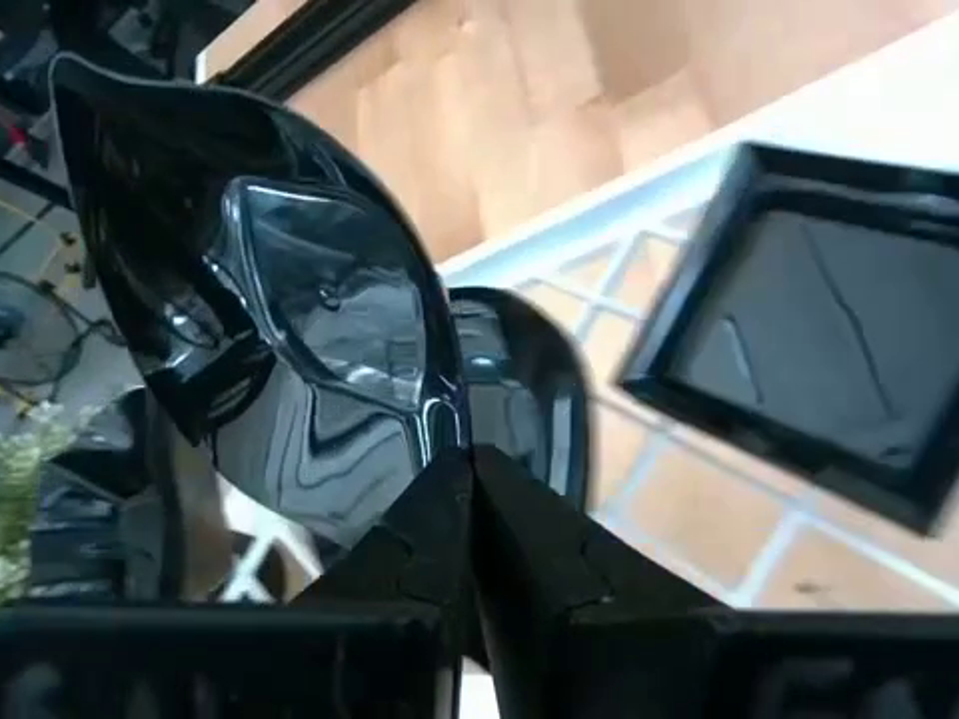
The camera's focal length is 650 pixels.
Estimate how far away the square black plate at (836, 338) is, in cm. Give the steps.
Actual size ≈ 6.4 cm
Edges: (777, 461), (914, 171)
Apparent size = √((914 − 777)² + (461 − 171)²) = 321 px
Depth = focal length × actual size ÷ apparent size = 650 × 6.4 ÷ 321 = 13.0 cm
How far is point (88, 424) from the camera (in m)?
0.273
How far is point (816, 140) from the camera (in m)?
0.162
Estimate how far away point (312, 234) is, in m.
0.128
